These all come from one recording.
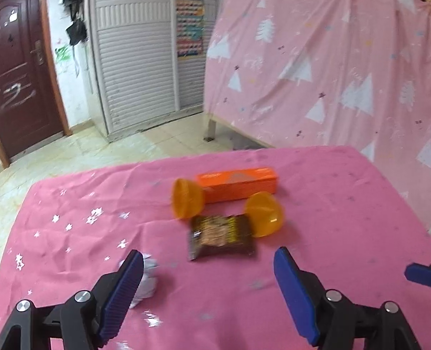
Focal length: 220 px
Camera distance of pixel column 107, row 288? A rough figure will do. 73 mm
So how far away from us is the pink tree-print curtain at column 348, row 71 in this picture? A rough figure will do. 895 mm
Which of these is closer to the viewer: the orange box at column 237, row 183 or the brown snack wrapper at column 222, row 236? The brown snack wrapper
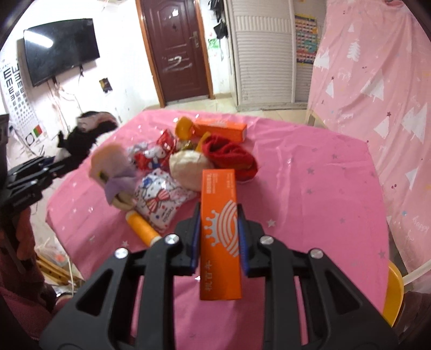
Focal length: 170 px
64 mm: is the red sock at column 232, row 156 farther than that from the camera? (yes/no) Yes
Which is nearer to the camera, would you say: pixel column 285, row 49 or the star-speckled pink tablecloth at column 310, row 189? The star-speckled pink tablecloth at column 310, row 189
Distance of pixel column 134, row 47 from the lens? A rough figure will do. 1736 mm
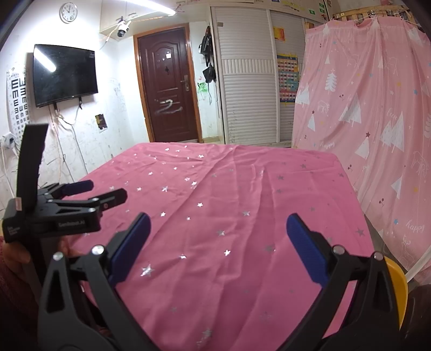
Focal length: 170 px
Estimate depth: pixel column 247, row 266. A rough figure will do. 132 mm
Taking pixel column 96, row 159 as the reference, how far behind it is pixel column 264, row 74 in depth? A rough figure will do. 262 mm
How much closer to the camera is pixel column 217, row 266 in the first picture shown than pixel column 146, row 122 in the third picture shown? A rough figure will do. 2285 mm
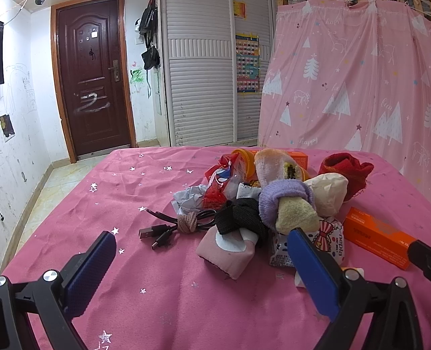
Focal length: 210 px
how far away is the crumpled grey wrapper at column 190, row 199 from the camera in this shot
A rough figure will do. 205 mm
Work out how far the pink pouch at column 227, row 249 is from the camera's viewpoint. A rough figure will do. 139 mm
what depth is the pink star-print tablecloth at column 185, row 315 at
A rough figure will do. 115 mm
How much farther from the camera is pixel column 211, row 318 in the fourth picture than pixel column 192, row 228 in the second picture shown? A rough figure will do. 24 mm
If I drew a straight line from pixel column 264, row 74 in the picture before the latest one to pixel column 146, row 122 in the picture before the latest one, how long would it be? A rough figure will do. 1934 mm
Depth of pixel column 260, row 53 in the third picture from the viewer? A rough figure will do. 1613 mm
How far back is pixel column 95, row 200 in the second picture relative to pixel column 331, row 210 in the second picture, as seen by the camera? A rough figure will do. 51 mm
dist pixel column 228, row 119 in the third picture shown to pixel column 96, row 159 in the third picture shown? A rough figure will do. 1656 mm
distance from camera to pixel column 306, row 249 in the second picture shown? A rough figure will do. 133 mm
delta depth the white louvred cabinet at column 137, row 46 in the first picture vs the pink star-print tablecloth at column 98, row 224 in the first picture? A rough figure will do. 1339 mm
